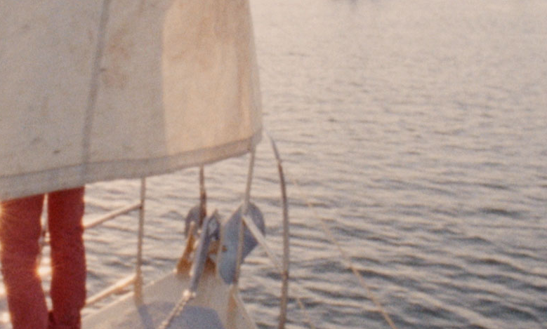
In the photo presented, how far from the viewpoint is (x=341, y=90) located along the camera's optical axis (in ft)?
114

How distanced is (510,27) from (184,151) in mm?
72685

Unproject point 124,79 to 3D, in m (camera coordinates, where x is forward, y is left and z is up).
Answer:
(2.37, 0.46, 0.26)

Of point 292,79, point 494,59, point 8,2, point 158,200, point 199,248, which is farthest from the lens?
point 494,59

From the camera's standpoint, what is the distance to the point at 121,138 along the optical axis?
7.87 ft

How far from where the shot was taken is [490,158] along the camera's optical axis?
23.1m

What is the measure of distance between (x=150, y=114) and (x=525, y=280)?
1352cm

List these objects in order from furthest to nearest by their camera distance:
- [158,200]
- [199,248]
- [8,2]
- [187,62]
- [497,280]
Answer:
1. [158,200]
2. [497,280]
3. [199,248]
4. [187,62]
5. [8,2]

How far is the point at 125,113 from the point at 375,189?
1767 cm

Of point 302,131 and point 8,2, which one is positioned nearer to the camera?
point 8,2

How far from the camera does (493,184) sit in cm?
2048

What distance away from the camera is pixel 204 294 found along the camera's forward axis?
214 inches

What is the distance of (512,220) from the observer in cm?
1784

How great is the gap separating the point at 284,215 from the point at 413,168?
17.0 meters

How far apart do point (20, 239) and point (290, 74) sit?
36.2 metres

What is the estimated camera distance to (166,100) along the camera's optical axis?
2.50m

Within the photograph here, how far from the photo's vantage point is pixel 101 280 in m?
13.8

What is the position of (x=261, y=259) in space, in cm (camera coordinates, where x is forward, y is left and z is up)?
(1535, 24, -184)

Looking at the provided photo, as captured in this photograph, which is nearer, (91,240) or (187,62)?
(187,62)

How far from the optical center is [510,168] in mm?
21997

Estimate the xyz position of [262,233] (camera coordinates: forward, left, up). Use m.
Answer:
(5.40, 0.08, -0.47)

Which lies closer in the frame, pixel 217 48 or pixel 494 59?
pixel 217 48

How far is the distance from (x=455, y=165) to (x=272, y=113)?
28.2 ft
